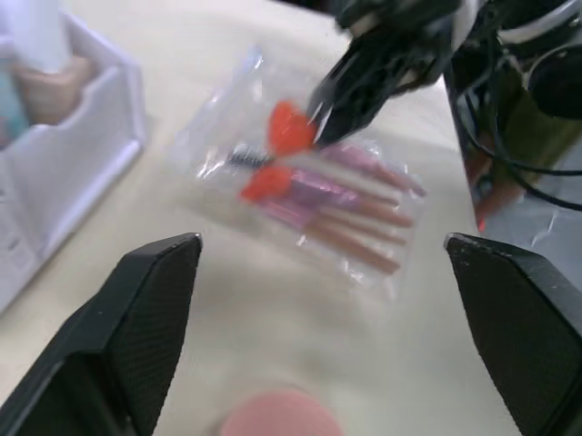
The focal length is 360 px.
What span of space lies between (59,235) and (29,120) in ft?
0.21

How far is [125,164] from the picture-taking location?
0.24 m

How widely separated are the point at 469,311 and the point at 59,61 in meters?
0.22

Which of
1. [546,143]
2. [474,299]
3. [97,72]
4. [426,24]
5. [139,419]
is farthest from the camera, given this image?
[546,143]

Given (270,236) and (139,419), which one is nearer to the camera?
(139,419)

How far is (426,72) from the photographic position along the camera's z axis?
189mm

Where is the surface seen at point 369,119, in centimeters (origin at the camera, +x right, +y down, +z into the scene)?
(4.0, -4.9, 18.1)

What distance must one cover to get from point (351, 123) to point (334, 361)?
12.5 centimetres

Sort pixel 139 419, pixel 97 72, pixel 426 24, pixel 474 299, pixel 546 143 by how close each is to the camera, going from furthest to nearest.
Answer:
pixel 546 143
pixel 97 72
pixel 426 24
pixel 474 299
pixel 139 419

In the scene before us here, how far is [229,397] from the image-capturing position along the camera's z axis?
0.17m

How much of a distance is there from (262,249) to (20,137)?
0.450ft

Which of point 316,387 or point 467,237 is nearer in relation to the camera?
point 467,237

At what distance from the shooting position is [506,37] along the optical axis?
28.2 centimetres

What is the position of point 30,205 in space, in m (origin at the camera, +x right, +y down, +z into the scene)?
(-0.127, -0.005, 0.173)

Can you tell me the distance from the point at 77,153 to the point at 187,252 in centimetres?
15.0

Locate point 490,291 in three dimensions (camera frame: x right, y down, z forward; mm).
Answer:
(45, 17, 79)

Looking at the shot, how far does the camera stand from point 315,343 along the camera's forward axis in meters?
0.20

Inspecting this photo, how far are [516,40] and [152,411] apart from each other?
13.42 inches

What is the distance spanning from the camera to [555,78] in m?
0.28

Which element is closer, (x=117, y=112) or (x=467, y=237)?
(x=467, y=237)

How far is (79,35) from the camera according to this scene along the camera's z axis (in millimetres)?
212

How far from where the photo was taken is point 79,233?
21.9 centimetres

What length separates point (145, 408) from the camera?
6.5 cm
